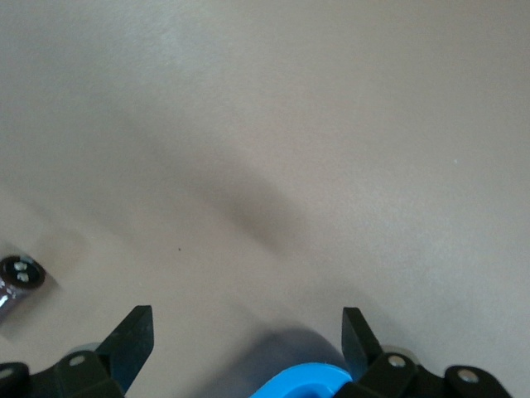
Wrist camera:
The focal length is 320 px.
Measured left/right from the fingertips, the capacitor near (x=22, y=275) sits 154 millimeters left.
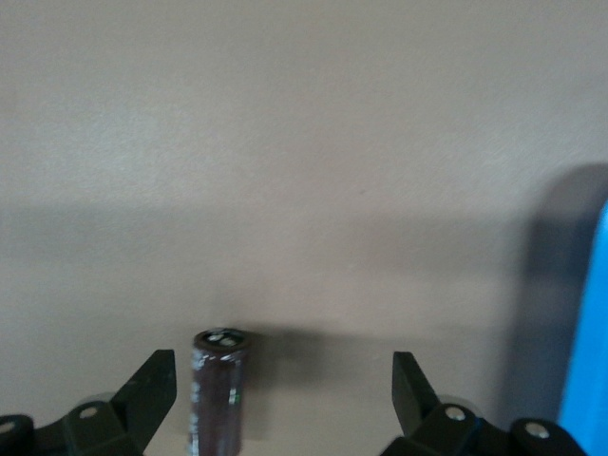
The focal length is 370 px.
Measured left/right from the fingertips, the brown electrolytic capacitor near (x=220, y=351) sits 32 millimeters left.
